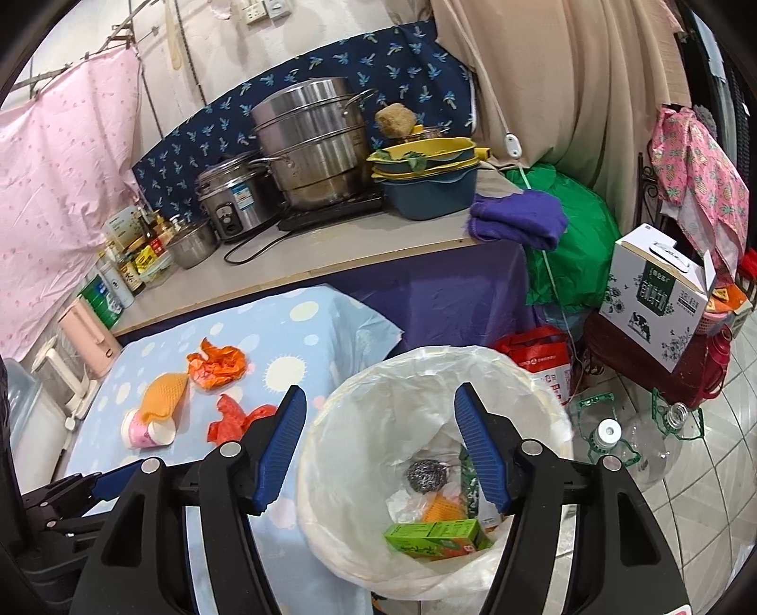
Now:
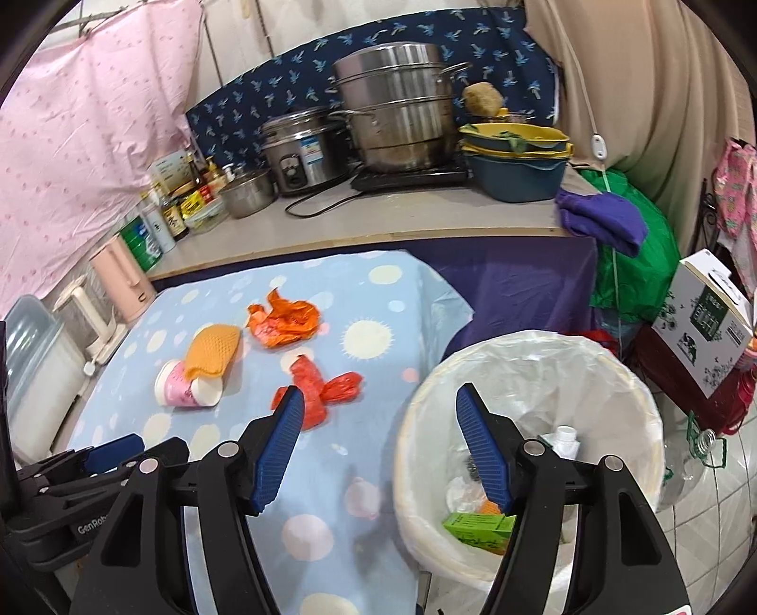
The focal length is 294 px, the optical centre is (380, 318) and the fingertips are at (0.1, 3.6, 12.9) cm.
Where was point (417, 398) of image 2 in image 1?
[315, 422]
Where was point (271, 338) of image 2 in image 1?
[207, 382]
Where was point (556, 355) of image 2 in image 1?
[453, 368]
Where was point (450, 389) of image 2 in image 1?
[351, 410]
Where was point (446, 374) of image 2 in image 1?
[342, 398]
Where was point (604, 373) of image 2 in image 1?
[504, 379]
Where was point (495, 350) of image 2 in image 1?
[386, 371]
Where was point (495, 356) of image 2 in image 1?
[389, 377]
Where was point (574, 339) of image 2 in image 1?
[465, 350]
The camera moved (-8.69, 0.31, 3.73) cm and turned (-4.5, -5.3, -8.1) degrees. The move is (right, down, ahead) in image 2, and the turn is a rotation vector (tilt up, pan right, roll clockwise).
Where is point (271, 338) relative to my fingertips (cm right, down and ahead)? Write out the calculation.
Same point in image 1: (207, 382)
Lens distortion: too large to triangulate
Depth: about 35.9 cm
Right of the camera: about -14.0 cm
Down from the camera: about 2.7 cm
Offset = (right, down, depth) - fingertips = (-14.0, 2.7, 35.9) - (0.1, 3.6, 12.9) = (-14.1, -0.9, 23.0) cm
Between the fingers? no
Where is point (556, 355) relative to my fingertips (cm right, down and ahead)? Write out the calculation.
Same point in image 1: (453, 368)
Lens distortion: too large to triangulate
Depth: about 27.2 cm
Right of the camera: about 18.9 cm
Down from the camera: about 4.1 cm
Offset = (right, down, depth) - fingertips = (18.9, 4.1, 27.2) - (0.1, 3.6, 12.9) = (18.8, 0.5, 14.3) cm
Between the fingers? no
